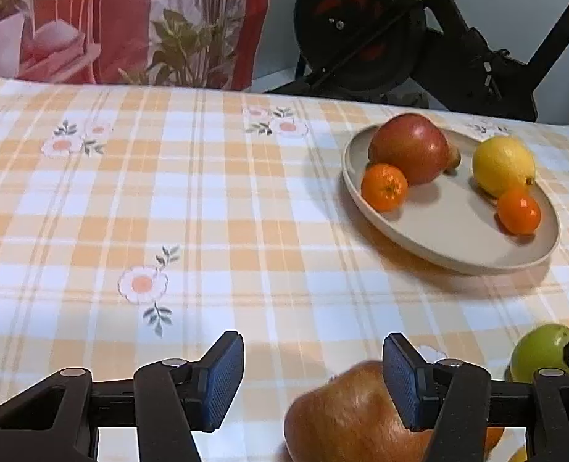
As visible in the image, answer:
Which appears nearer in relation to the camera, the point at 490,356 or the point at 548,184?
the point at 490,356

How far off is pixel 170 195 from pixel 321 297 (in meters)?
0.141

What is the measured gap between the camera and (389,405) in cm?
17.5

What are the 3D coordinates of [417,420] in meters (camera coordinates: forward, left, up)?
(0.100, -0.031, -0.045)

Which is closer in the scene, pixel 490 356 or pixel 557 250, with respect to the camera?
pixel 490 356

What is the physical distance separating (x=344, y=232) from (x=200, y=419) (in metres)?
0.254

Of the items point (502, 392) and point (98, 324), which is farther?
point (98, 324)

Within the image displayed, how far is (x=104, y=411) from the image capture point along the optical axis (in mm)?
88

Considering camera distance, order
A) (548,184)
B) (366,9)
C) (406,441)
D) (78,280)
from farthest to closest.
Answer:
1. (366,9)
2. (548,184)
3. (78,280)
4. (406,441)

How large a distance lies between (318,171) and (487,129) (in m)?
0.267

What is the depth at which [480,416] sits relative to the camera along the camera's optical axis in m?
0.075

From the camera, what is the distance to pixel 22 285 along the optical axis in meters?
0.259

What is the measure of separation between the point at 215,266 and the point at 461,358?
169 millimetres

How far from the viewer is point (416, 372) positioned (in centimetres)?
10.8

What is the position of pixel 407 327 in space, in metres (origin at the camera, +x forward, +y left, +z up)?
(0.281, -0.078, -0.061)

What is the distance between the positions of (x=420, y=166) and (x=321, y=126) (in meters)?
0.137

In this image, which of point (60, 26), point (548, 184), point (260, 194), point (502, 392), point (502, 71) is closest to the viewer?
point (502, 392)

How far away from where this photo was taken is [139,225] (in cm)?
31.5

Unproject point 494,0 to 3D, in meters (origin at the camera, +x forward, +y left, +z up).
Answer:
(1.281, -0.685, 0.772)

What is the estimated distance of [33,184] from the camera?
32.9 centimetres

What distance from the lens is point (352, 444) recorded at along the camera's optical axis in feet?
0.549

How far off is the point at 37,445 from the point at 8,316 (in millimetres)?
217

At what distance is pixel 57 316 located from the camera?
0.813ft
